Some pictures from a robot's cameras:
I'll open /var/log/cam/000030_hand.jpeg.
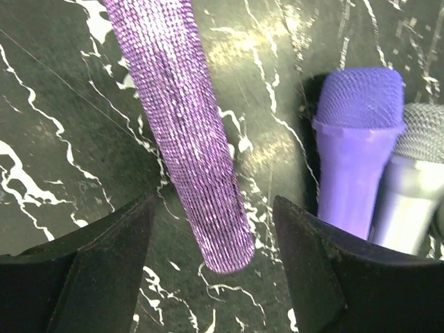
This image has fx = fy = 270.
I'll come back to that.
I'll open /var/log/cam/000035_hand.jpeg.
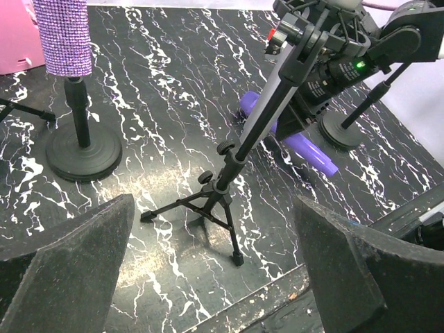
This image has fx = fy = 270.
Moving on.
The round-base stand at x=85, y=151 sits 33.2 cm from the gripper's fingertips.
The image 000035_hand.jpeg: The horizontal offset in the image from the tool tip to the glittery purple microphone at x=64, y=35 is 11.9 cm left.
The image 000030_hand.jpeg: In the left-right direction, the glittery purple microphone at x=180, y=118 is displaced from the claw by 1.6 cm left.
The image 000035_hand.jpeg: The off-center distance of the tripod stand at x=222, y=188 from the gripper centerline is 0.8 cm right.
